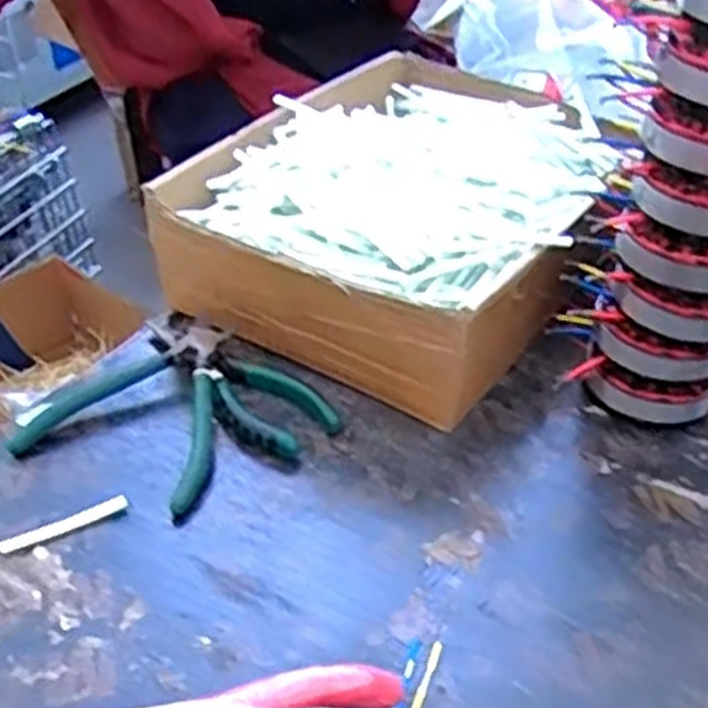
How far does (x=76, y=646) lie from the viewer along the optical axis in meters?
0.45

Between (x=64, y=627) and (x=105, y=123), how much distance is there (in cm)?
200.6

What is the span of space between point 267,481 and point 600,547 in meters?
0.19

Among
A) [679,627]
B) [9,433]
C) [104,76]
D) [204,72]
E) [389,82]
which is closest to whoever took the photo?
[679,627]

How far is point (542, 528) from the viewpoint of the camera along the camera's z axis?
1.682 feet

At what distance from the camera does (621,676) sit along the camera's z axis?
0.44 m

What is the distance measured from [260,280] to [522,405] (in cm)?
18.4

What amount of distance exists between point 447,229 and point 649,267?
0.13 metres

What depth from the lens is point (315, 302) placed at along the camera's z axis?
57.3cm

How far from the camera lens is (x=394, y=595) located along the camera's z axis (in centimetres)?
47.2

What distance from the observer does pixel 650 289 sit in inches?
21.01

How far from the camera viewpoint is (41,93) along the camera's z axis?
2.14 metres

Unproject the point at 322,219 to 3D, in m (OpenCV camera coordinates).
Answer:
(-0.019, -0.084, 0.604)

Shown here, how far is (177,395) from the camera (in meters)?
0.60

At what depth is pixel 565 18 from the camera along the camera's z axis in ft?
2.50

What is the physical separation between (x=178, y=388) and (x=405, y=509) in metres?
0.17

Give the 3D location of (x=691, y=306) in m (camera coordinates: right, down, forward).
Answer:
(0.193, -0.027, 0.523)

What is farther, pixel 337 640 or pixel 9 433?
pixel 9 433

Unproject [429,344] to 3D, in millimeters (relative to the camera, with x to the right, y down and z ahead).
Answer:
(44, -5, 539)

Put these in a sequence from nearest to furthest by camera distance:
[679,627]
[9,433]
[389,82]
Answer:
[679,627] < [9,433] < [389,82]

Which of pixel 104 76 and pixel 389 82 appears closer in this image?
pixel 389 82

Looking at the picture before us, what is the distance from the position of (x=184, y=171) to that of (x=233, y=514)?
0.24 m
